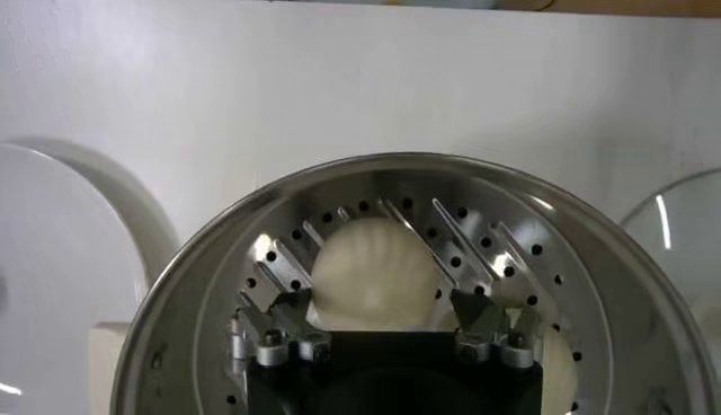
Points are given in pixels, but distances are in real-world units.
The Euclidean distance from the spot at 221,36 to the spot at 568,359 measures 40.5cm.
The real-world distance between the spot at 582,335 and the spot at 410,65 is approximately 28.0cm.
In the depth comparison of the spot at 568,359 and the spot at 519,93, the closer one is the spot at 568,359.
Looking through the camera, the spot at 410,65 is about 37.1cm away.
The range from the camera to the spot at 221,36 is 37.2cm.
A string stretched from the spot at 475,131 to the spot at 519,93 would measure 5.8cm.
As far as I can tell, the spot at 582,335 is 24.4cm from the camera.
The spot at 190,54 has a depth from the camera of 37.4cm.
